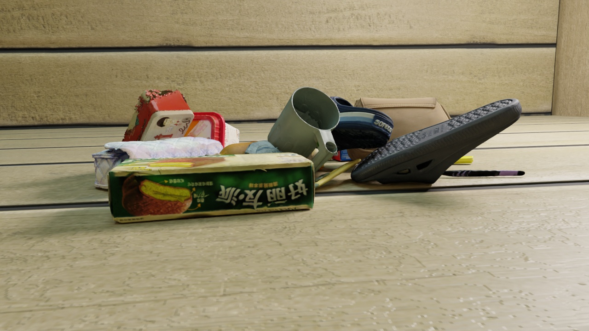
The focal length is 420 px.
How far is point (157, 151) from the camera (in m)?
0.682
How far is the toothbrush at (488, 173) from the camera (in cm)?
70.5
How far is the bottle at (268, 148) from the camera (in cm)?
71.9
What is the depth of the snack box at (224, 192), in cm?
54.4
